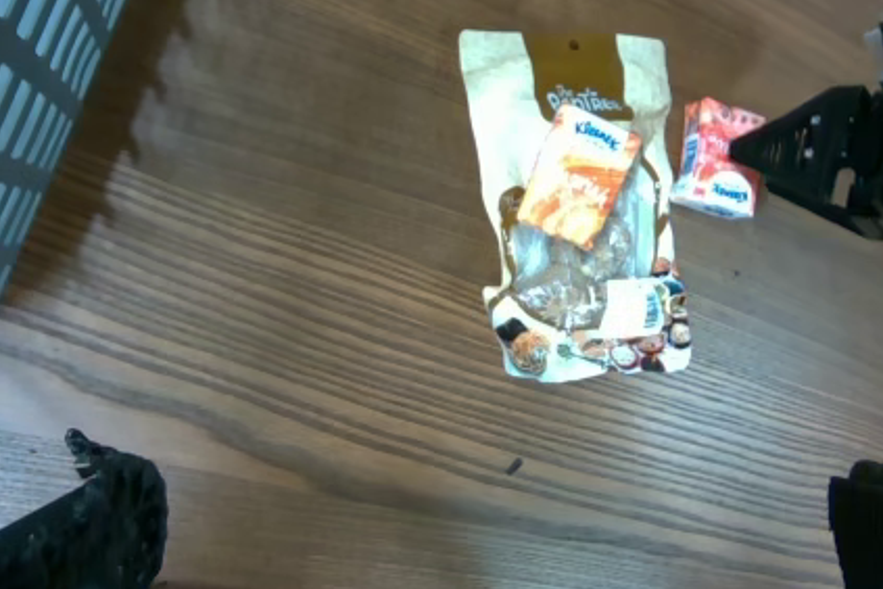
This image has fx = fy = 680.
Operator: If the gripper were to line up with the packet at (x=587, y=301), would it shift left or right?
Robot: right
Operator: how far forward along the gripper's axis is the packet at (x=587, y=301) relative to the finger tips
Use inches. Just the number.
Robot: 12
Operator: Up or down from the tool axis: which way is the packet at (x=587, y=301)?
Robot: down
